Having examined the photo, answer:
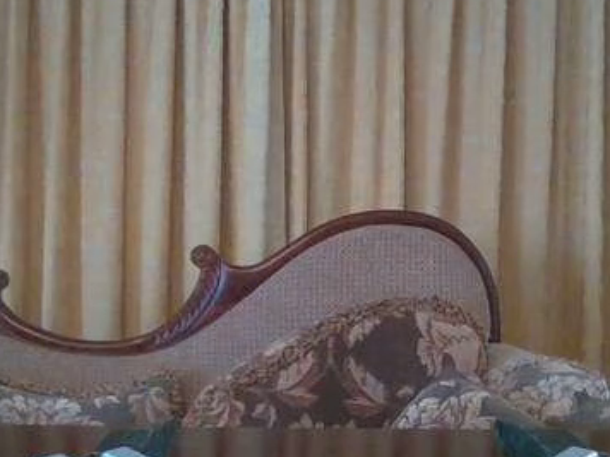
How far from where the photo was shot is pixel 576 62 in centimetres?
243.5

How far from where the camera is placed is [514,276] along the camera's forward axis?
2397mm

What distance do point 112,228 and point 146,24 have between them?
0.702 meters

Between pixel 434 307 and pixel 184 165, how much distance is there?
43.58 inches

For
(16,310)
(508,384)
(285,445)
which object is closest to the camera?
(285,445)

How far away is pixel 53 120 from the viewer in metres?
2.293

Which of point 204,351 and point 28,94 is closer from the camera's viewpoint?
point 204,351

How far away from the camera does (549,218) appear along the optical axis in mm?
2415

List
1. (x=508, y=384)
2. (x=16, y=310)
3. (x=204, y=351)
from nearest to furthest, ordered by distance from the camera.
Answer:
(x=508, y=384), (x=204, y=351), (x=16, y=310)

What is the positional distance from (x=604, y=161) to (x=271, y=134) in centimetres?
117.9

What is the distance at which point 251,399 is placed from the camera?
1.497 metres

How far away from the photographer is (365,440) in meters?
0.590

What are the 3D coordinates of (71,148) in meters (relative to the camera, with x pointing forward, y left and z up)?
(2.296, 0.792, 0.271)

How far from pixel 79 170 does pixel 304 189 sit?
2.517 ft

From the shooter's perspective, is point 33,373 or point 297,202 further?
point 297,202

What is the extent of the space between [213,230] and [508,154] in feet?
3.531

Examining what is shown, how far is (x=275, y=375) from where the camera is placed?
1.525 m

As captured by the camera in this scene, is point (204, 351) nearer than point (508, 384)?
No

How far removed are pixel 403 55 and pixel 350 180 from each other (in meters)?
0.473

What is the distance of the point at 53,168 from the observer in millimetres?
2286

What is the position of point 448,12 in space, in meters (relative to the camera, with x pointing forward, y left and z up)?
(2.417, -0.504, 0.757)

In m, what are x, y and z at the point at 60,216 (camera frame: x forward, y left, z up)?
(2.285, 0.829, 0.039)

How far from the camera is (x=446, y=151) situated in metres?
2.416
